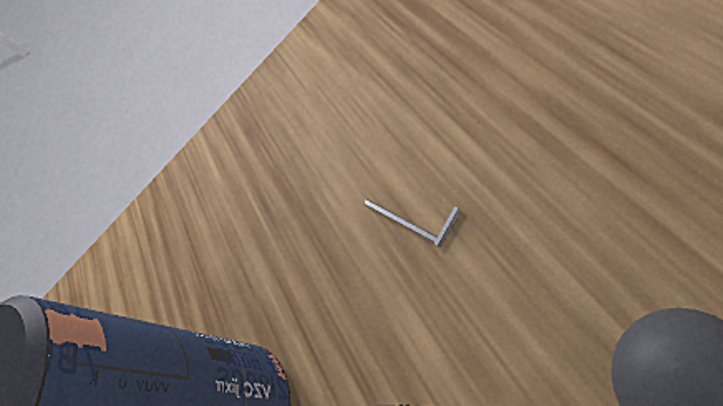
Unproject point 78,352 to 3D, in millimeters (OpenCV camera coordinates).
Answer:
(-92, 48, 186)

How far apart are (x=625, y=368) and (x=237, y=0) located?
1.938m

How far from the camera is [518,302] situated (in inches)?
8.58

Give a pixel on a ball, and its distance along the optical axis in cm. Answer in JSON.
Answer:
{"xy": [690, 383], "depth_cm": 14.2}

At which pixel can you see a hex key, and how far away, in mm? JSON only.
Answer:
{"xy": [415, 227], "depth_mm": 255}

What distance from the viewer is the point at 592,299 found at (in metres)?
0.202

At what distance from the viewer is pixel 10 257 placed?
83.09 inches

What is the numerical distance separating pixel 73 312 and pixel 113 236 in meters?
0.221

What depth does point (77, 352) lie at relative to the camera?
0.186 meters

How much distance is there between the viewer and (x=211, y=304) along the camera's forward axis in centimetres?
32.0

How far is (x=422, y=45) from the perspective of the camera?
0.299 m

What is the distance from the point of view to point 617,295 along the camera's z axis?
0.647 feet

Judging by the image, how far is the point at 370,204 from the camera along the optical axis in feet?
0.902

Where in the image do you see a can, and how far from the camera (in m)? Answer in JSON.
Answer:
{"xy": [100, 398], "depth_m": 0.186}

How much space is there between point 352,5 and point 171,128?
5.211ft

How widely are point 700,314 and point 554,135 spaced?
10.1 cm

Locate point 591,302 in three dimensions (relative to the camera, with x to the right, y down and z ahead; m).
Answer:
(0.086, 0.037, 0.202)

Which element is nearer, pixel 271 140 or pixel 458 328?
pixel 458 328
